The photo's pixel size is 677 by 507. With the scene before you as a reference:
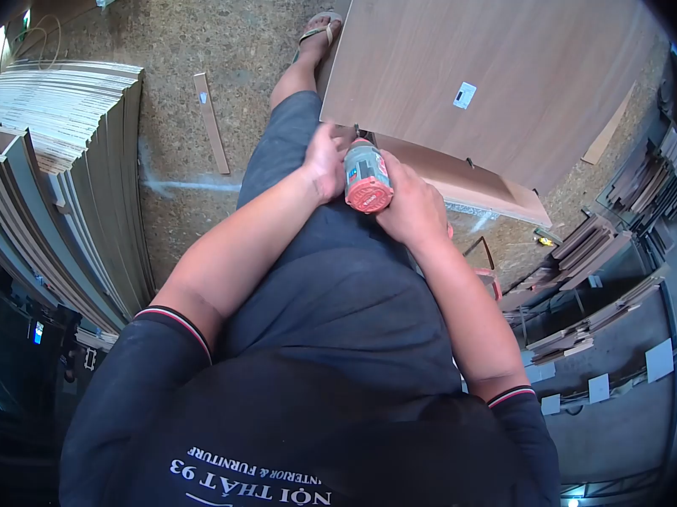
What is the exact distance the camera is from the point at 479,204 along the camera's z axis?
0.60 metres

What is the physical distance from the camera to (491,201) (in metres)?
0.61

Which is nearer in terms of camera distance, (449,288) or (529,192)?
(449,288)

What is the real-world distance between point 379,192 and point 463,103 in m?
0.26

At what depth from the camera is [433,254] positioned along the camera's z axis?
0.32m

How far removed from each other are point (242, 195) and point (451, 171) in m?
0.57

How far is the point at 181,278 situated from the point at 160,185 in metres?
1.28

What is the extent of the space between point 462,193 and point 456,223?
99.1 cm

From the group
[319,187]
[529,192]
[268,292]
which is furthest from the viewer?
[529,192]

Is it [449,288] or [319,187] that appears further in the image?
[319,187]

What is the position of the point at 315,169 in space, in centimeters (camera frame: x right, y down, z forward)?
(-3.1, -11.4, 34.3)

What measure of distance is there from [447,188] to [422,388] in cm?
52.7

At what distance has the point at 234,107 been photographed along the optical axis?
0.85 meters

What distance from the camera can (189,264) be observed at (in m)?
0.24

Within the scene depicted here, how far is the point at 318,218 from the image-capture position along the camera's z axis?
0.38 meters

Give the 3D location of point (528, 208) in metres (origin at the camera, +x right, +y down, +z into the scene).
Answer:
(0.603, -0.144, 0.659)

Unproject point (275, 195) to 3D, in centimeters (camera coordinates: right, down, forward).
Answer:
(-7.8, -7.3, 31.4)

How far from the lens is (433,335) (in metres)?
0.26

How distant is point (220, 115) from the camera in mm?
873

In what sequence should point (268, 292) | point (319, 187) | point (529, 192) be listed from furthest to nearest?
point (529, 192), point (319, 187), point (268, 292)

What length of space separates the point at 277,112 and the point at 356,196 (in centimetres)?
30.1

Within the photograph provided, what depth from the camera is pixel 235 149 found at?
3.375 ft

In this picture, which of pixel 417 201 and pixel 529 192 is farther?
pixel 529 192
